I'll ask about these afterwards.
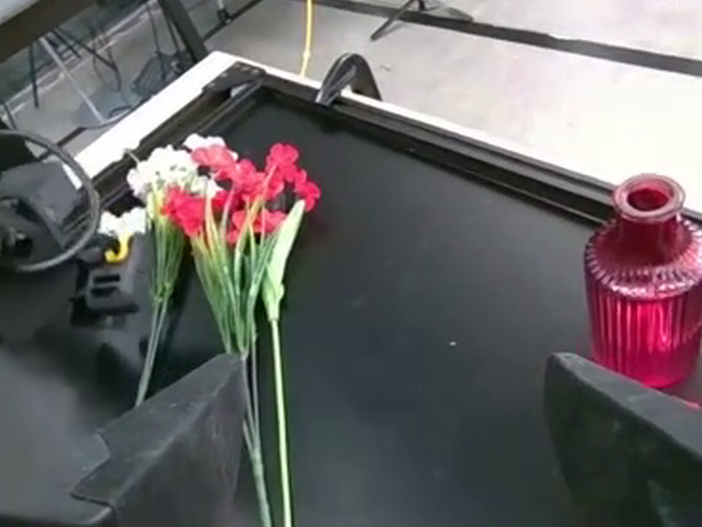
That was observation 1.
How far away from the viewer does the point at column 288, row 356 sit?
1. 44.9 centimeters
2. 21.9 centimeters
1
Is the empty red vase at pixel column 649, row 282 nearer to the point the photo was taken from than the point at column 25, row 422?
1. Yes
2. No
1
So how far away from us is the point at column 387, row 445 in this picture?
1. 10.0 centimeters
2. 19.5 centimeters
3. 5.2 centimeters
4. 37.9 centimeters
4
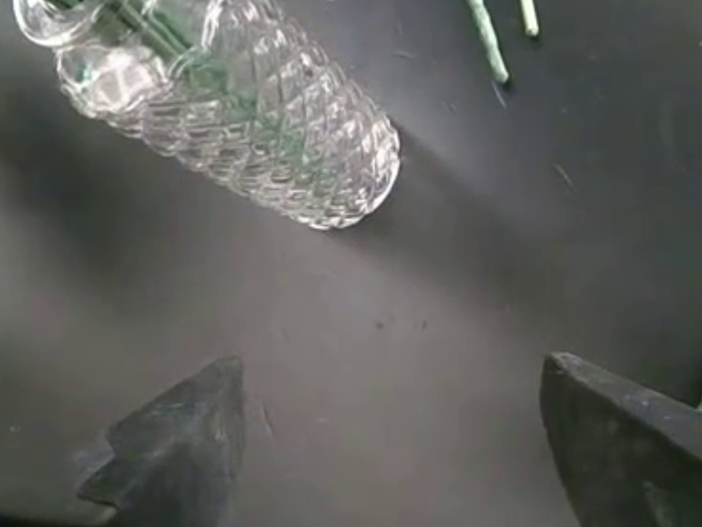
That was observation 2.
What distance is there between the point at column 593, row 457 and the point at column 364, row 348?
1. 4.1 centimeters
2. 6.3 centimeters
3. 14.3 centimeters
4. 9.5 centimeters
3
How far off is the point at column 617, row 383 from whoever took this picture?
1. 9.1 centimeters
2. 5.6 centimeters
1
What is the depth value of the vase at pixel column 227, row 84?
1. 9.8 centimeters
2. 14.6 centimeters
2
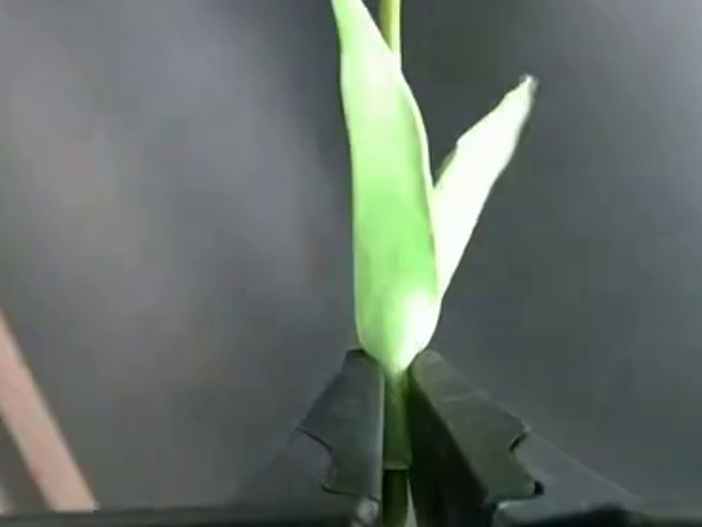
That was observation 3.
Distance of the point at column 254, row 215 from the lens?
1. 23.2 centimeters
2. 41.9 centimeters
1
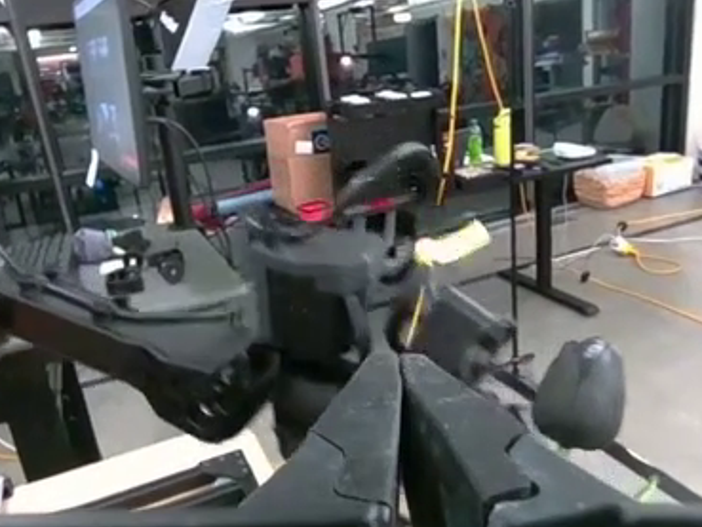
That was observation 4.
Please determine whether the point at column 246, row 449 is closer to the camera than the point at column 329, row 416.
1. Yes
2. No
2
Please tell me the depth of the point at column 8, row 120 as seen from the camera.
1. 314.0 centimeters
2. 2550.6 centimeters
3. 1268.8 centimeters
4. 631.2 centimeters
1
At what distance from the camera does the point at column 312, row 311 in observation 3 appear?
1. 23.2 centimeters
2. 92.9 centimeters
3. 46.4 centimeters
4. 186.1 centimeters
1
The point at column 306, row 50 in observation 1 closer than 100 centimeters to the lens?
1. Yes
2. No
2
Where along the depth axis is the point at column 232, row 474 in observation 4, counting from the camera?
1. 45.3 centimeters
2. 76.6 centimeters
2
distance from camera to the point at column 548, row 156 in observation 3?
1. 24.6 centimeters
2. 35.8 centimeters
1
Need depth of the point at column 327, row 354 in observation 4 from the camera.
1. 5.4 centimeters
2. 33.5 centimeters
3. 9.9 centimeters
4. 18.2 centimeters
2
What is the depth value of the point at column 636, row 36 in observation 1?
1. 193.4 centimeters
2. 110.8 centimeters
1
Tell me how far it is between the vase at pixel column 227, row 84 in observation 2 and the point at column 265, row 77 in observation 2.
1.2 centimeters.
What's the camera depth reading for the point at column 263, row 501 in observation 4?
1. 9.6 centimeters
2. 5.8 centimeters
2
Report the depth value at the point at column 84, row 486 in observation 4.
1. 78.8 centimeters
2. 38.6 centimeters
1
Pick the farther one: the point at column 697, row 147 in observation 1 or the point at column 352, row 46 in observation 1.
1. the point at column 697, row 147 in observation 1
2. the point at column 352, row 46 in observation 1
2
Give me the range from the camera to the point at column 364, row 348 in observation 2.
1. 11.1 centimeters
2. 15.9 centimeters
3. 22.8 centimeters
3
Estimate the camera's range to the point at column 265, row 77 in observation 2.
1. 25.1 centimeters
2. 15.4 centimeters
2
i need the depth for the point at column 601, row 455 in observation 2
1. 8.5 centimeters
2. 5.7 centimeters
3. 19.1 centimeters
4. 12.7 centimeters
1
